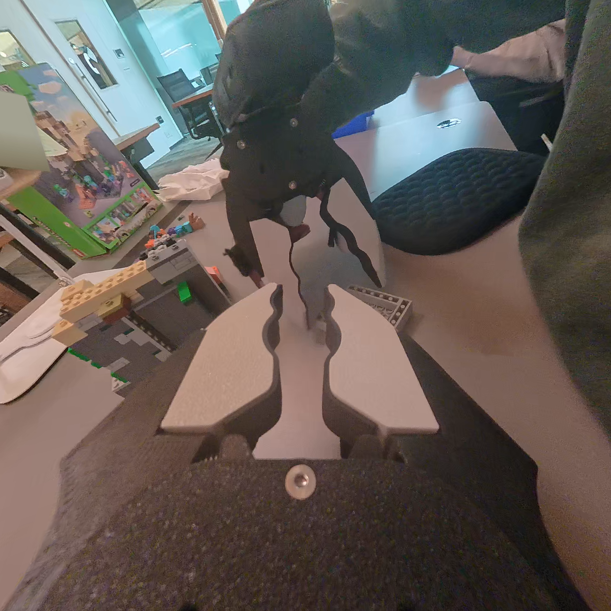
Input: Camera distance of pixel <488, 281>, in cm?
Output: The camera is 21 cm from pixel <488, 281>.
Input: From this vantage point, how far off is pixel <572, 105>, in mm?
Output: 146 mm or so.
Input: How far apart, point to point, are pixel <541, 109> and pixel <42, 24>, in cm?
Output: approx 613 cm
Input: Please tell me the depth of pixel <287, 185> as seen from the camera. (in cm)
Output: Looks like 18 cm.
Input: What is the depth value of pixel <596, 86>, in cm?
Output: The depth is 13 cm.
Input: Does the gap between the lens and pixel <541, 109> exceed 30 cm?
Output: yep
